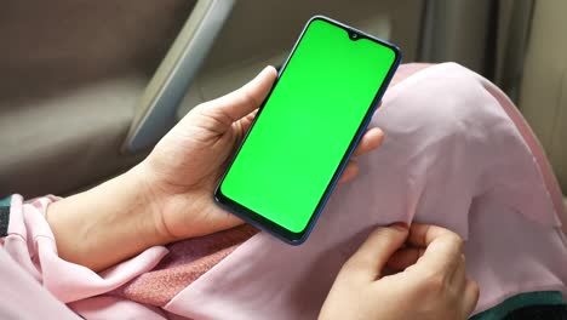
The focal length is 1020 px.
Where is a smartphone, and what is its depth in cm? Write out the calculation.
Position in the image: (307, 127)
Endpoints: (253, 224), (360, 33)
Span in pixels = √((360 − 253)² + (224 − 33)²) = 219 px
Real span ≈ 15.0 cm
Distance = focal length × real span / span in pixels = 1020 × 15.0 / 219 = 69.9 cm
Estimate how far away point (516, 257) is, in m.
0.760
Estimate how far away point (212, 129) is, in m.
0.706
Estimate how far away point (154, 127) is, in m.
0.875
